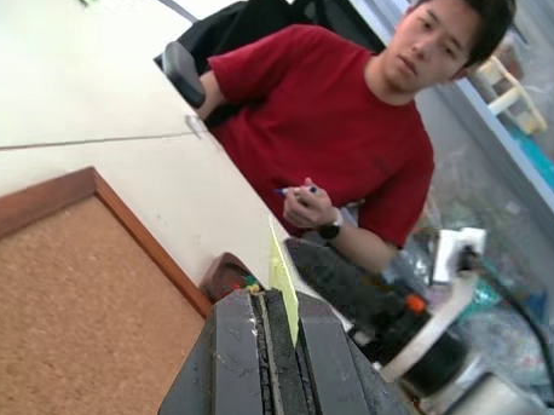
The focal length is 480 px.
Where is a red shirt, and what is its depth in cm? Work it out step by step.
Location: (312, 121)
Opposite edges: (250, 44), (407, 235)
Apparent size = sqrt((407 - 250)^2 + (235 - 44)^2) = 247 px
Physical size ≈ 48.1 cm
Depth = focal length * physical size / apparent size = 480 * 48.1 / 247 = 93.5 cm
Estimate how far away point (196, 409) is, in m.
0.064
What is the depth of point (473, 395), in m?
0.307
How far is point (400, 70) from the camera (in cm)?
88.8
